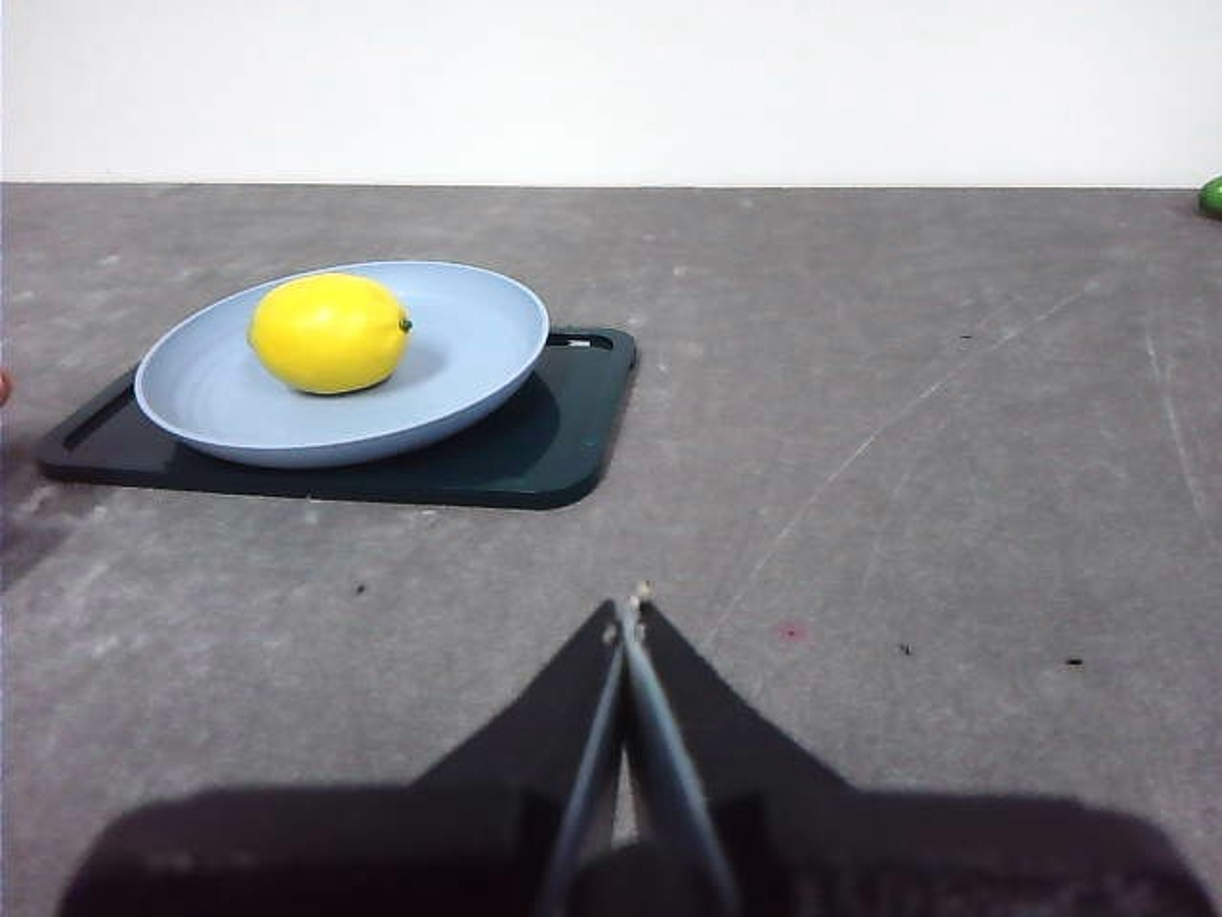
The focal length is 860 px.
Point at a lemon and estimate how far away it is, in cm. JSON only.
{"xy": [329, 333], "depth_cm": 39.8}
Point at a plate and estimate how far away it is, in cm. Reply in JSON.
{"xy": [459, 365], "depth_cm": 45.1}
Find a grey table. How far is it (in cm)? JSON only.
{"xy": [917, 419], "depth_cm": 40.8}
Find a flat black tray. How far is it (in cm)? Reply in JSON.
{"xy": [554, 430], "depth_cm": 40.4}
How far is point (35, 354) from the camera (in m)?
0.508
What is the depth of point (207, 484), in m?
0.381
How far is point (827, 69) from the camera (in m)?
0.678
